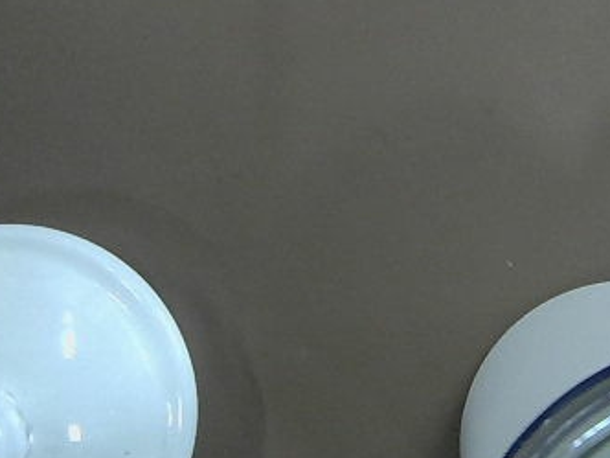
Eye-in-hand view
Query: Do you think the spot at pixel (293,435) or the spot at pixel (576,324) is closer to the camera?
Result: Looks like the spot at pixel (576,324).
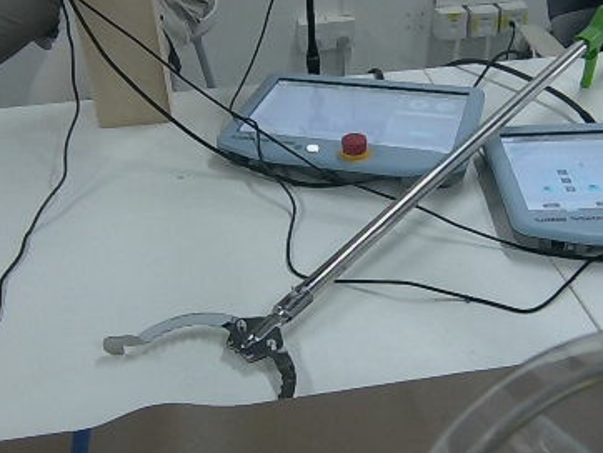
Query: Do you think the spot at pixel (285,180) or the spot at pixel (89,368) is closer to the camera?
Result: Looks like the spot at pixel (89,368).
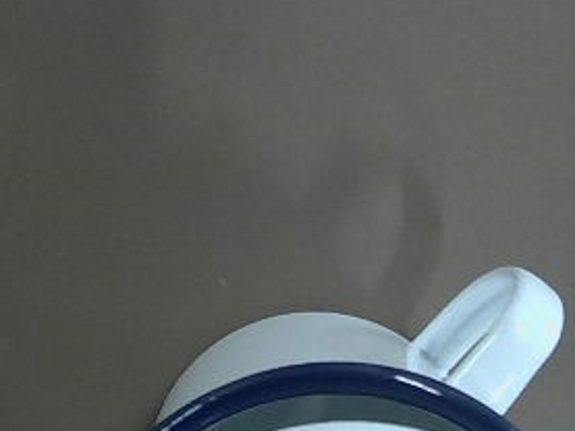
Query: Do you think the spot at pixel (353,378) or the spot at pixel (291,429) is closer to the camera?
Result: Looks like the spot at pixel (291,429).
